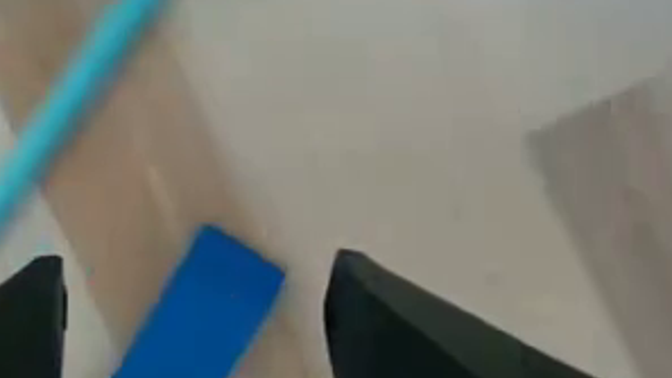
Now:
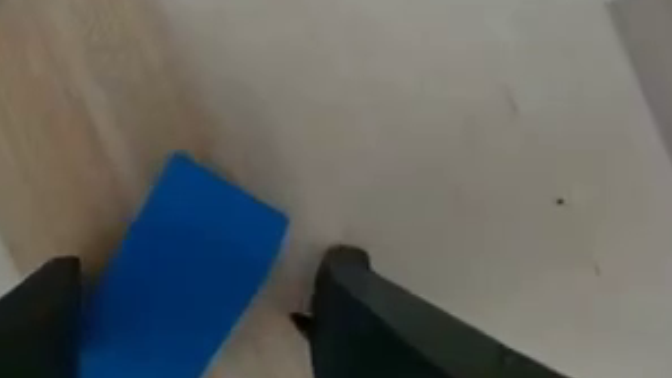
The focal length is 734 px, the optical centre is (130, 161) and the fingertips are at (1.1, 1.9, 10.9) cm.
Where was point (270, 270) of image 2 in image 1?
[271, 307]
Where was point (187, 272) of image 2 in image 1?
[218, 309]
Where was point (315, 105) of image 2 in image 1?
[313, 202]
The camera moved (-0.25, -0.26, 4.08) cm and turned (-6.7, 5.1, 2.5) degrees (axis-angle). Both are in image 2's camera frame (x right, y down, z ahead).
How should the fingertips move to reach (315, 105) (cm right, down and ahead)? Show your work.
Same point in image 1: (313, 202)
Lens distortion: small
Without the rotation = (313, 202) rotated by (6.7, -5.1, -2.5) degrees = (245, 110)
Disparity in x = 245 - 315 = -70 px
Pixels from centre = 245 - 130 = 115 px
Depth = (focal length * move right - pixels from centre * move ahead) / disparity = (734 * (-0.25) - 115 * 4.08) / (-70) = (-183.5 - 469.2) / (-70) = -652.7 / (-70) = 9.3 cm
Right of the camera = (x - centre x) * depth / focal length = (315 - 130) * 9.3 / 734 = 2.3 cm
Down from the camera = (y - centre y) * depth / focal length = (105 - 161) * 9.3 / 734 = -0.7 cm
Offset = (right, down, depth) - fingertips = (2.3, -0.7, 9.3) - (1.1, 1.9, 10.9) = (1.2, -2.6, -1.6) cm
Between the fingers? no
